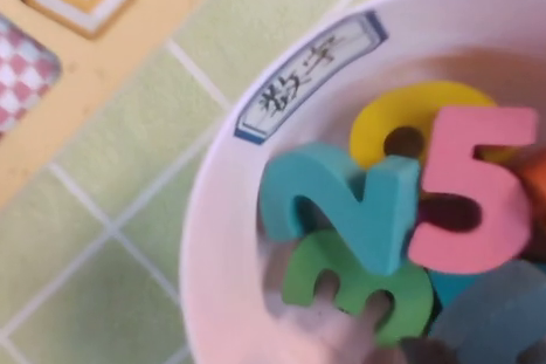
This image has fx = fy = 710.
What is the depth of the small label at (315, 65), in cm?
15.0
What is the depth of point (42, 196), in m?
0.209
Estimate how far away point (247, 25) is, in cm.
19.4
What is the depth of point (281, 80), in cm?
15.6
